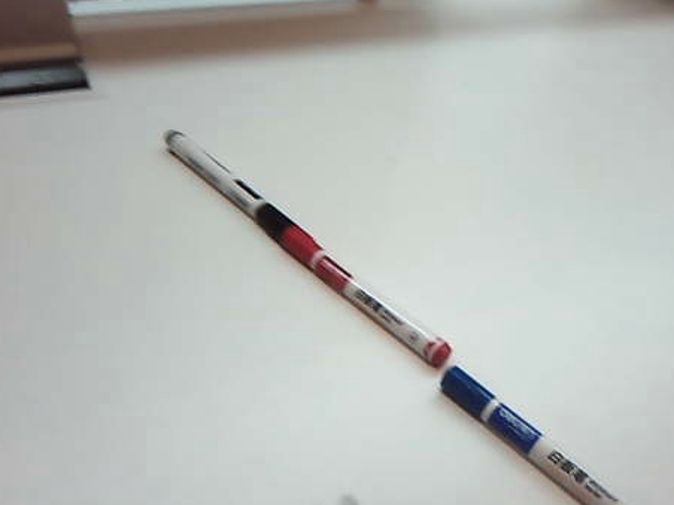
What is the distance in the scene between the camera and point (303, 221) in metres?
0.50

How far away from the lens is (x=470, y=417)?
0.38 metres

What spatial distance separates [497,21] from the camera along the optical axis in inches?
31.02

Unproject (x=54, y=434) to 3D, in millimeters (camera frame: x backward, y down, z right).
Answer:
(-357, 93, -143)

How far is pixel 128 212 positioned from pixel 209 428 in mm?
192

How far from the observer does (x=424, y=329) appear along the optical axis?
1.333ft

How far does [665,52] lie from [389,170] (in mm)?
427

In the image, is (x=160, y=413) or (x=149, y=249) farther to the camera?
(x=149, y=249)

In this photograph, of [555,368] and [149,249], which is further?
[149,249]

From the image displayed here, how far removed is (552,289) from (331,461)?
0.20 metres

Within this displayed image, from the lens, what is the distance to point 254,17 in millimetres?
741

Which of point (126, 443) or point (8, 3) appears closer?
point (126, 443)

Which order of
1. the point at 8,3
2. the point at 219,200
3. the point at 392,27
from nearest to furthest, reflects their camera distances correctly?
the point at 219,200 → the point at 8,3 → the point at 392,27

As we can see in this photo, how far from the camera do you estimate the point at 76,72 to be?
0.63 m

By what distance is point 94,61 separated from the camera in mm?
645

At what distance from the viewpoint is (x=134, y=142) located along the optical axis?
0.56 meters

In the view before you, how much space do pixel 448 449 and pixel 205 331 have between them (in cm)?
16.0

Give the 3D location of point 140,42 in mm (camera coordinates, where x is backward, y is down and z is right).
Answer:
(-679, -201, -186)

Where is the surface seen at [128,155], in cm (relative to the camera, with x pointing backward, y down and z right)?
(-54.2, -7.4, -15.9)

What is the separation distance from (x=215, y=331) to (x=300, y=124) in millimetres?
242

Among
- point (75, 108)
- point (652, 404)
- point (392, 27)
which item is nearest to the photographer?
point (652, 404)

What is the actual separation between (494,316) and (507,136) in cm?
22.8

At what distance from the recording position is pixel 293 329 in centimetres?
41.9
